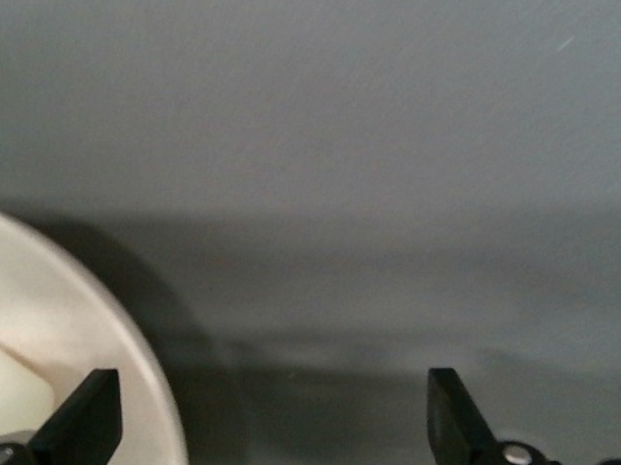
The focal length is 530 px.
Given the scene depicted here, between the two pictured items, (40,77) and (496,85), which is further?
(40,77)

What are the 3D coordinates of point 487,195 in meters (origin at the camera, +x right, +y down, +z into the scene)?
(0.058, -0.012, 0.175)

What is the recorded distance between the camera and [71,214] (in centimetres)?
20.0

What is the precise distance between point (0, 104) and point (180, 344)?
0.114 m

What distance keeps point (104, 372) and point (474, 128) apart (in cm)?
13.4

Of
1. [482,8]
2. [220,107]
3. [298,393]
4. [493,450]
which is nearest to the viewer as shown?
[493,450]

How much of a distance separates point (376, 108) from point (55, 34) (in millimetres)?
118

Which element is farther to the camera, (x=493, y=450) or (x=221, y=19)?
(x=221, y=19)

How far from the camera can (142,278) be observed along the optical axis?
203mm

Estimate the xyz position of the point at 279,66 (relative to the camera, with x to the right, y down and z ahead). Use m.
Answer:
(-0.011, -0.056, 0.174)

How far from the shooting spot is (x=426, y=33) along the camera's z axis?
16.4cm

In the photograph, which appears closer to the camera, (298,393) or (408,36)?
(408,36)

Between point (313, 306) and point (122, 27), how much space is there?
0.120m

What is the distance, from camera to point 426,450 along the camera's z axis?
0.668 ft

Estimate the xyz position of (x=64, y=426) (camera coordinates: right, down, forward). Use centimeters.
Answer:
(-5.7, 4.5, 12.3)

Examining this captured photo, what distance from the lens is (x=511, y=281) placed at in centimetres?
18.1

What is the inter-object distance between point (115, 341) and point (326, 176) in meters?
0.101

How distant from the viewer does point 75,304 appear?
19.9 centimetres

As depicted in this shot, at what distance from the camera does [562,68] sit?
161 mm

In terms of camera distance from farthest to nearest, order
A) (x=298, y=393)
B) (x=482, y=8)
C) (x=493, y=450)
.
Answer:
(x=298, y=393)
(x=482, y=8)
(x=493, y=450)

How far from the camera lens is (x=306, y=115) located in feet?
0.579

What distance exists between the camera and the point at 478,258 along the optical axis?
0.181 meters

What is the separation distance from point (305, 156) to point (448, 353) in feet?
0.285
